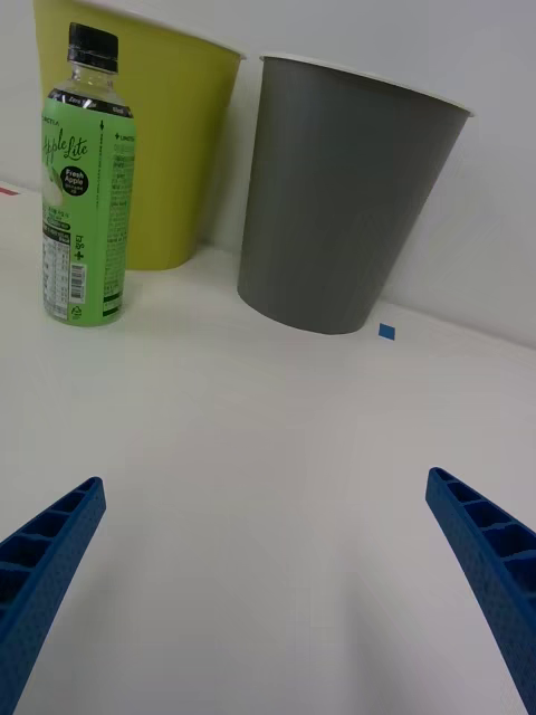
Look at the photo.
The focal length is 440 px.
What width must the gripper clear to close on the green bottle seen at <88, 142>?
6 centimeters

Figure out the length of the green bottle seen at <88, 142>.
20 centimeters

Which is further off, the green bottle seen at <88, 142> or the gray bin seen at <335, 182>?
the gray bin

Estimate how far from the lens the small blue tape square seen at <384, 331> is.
51 centimeters

